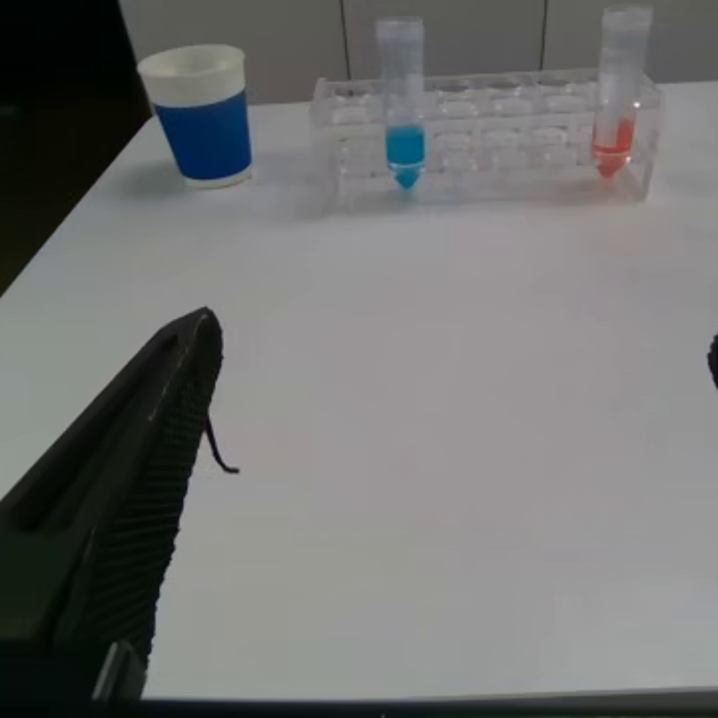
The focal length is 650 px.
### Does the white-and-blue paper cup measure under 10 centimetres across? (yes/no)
yes

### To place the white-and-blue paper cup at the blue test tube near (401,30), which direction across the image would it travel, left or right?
right

